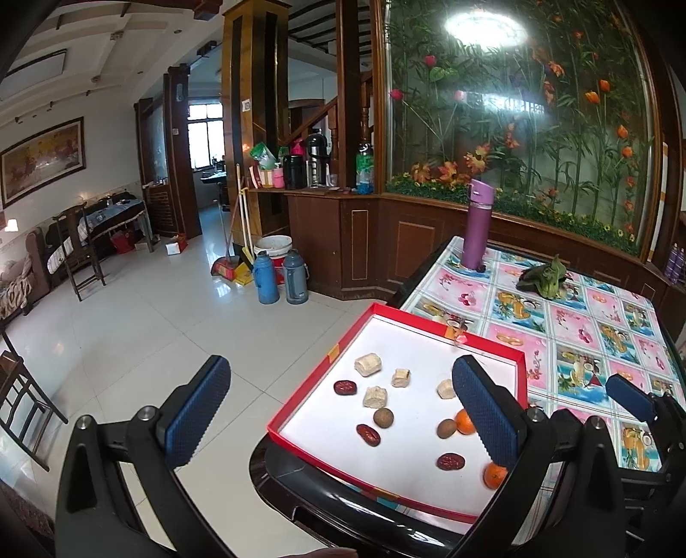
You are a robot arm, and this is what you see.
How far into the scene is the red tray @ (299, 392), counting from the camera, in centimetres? 27.1
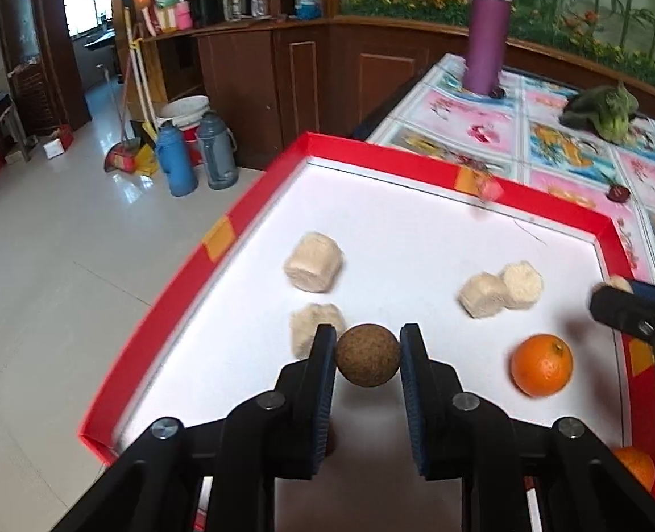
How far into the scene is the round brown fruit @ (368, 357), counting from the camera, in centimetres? 10.7
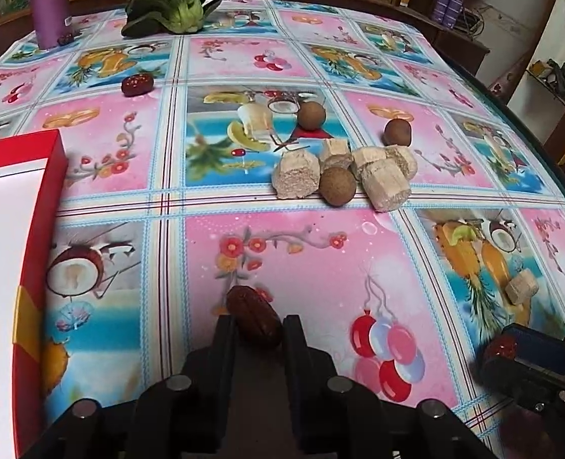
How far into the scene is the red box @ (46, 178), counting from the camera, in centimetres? 12.5
